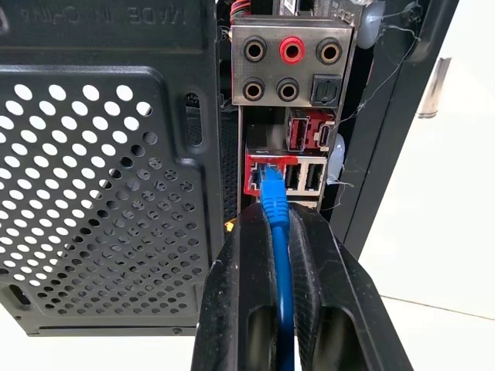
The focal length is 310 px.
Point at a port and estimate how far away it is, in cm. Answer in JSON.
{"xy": [315, 169], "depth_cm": 12.4}
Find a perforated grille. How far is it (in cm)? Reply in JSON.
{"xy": [104, 236], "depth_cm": 14.0}
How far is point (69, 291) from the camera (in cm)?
16.4
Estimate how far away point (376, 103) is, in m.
0.109
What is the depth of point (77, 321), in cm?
18.2
